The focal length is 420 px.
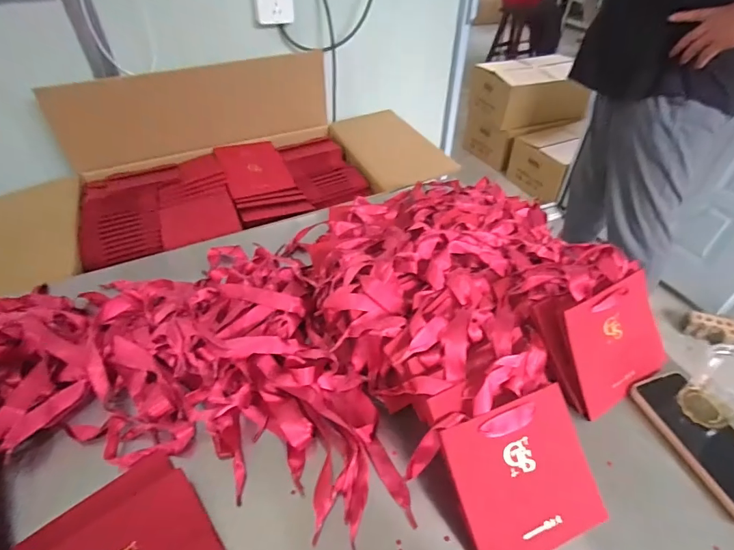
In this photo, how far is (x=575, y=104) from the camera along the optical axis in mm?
2016

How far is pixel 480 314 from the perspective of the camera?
47.5 cm

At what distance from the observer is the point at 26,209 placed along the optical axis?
0.836m

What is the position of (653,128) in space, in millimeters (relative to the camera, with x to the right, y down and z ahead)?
(727, -371, 1055)

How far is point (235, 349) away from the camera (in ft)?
1.593

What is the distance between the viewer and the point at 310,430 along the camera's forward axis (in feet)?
1.494

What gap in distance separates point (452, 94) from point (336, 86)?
45.8 cm

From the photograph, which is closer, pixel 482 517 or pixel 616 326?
pixel 482 517

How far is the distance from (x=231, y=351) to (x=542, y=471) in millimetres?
355

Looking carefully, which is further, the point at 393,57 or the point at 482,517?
the point at 393,57

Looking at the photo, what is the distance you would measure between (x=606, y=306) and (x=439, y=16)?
42.62 inches

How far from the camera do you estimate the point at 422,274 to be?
19.88 inches

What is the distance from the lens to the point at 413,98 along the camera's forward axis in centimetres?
133.6

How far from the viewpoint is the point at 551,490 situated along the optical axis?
1.315 ft

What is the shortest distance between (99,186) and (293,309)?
2.047 feet

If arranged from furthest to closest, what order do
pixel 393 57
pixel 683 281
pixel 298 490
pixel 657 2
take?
1. pixel 683 281
2. pixel 393 57
3. pixel 657 2
4. pixel 298 490

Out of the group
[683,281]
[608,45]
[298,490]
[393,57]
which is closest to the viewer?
[298,490]

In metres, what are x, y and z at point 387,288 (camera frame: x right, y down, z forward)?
(0.025, 0.016, 0.481)

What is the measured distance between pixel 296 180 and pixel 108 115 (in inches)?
16.24

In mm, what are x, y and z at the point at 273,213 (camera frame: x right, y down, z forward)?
(-192, -126, 873)

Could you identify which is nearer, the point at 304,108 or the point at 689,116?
the point at 689,116

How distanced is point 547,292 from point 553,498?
0.757 feet

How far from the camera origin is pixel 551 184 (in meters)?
2.130
